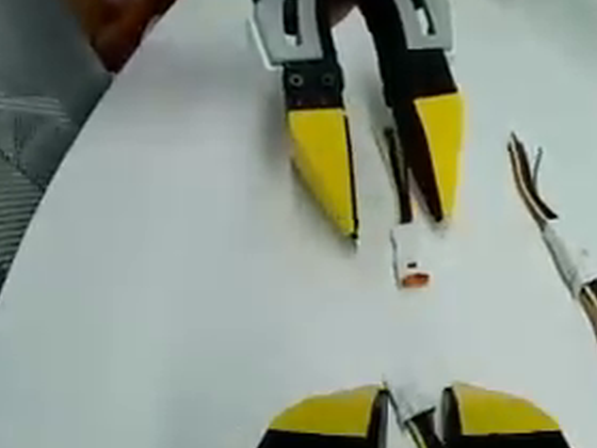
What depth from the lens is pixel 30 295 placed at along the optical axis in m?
0.17

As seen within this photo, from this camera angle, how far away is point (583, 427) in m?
0.11

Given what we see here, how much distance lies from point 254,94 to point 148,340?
16.8 cm

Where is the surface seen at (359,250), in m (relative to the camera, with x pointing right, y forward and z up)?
(0.023, 0.170, -0.010)

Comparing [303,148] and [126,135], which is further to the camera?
[126,135]

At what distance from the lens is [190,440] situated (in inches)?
4.86

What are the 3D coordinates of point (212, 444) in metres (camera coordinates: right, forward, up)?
(-0.029, 0.122, -0.065)

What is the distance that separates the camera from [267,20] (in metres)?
0.17

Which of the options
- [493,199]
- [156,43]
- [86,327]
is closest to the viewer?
[86,327]

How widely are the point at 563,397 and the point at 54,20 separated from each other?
1.204ft

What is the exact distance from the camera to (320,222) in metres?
0.18

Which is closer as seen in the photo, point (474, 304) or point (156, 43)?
point (474, 304)

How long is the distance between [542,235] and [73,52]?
326 mm

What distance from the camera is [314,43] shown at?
0.554 ft

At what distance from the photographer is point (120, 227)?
0.637ft

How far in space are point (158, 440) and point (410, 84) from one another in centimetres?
15.6

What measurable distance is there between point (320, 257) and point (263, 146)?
3.21 inches

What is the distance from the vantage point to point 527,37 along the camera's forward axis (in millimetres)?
314

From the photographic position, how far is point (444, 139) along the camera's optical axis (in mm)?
164

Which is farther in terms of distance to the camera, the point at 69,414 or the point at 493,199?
the point at 493,199

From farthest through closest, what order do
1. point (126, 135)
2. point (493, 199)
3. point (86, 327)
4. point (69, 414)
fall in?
point (126, 135), point (493, 199), point (86, 327), point (69, 414)

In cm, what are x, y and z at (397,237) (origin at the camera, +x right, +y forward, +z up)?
(3.8, 17.0, -0.5)

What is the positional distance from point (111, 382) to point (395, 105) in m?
0.15
